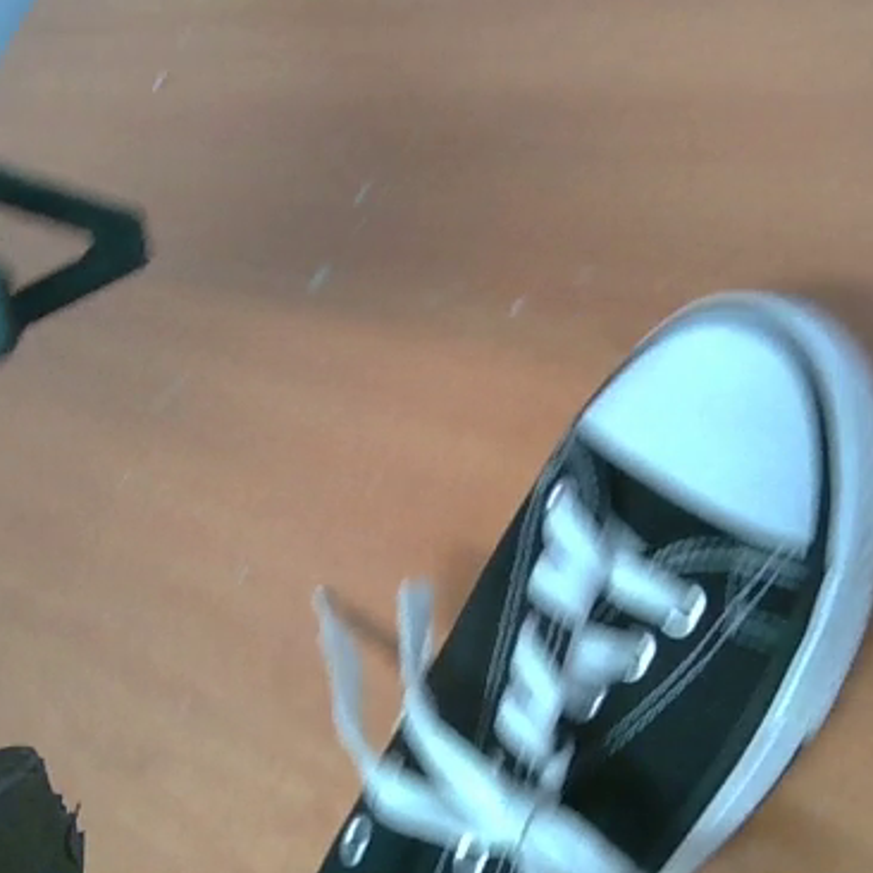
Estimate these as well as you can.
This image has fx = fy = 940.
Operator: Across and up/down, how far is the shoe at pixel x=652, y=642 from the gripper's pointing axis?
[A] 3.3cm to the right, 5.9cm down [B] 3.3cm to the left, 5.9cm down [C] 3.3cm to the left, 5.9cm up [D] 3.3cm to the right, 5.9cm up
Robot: [A] 3.3cm to the right, 5.9cm down
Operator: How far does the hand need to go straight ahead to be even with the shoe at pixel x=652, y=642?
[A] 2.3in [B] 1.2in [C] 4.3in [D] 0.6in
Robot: [C] 4.3in
